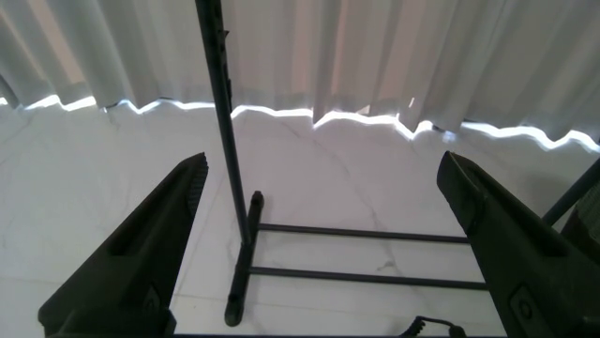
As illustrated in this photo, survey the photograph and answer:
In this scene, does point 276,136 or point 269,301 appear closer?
point 269,301

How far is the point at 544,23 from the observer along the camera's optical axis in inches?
40.49

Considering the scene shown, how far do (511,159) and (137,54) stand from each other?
5.126ft

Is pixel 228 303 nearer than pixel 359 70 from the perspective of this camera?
Yes

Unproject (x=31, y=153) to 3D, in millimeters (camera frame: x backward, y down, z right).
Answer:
(-1131, -63, -1011)

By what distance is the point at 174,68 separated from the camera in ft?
4.214

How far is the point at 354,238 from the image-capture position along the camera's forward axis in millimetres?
903

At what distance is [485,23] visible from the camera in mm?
1021

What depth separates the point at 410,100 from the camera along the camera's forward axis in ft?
4.102

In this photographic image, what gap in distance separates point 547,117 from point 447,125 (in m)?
0.419

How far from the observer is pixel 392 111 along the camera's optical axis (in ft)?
4.413

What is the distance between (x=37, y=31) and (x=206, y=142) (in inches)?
30.06

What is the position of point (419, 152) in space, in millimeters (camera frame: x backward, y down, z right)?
(-1220, -70, 475)

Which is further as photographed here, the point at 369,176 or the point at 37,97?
the point at 37,97

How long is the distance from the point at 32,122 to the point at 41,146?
8.14 inches

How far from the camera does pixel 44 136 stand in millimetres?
1204

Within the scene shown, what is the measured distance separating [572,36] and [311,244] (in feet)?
3.771

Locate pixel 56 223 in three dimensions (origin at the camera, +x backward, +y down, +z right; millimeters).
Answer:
(-910, 162, -737)

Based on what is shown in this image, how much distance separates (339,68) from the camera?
4.095 feet

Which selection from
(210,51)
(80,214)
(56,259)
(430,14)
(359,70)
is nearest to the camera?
(210,51)

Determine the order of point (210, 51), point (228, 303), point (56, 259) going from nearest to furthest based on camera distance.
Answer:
point (210, 51) → point (228, 303) → point (56, 259)

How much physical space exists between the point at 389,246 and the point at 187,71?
1.054m

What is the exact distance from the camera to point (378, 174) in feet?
3.665
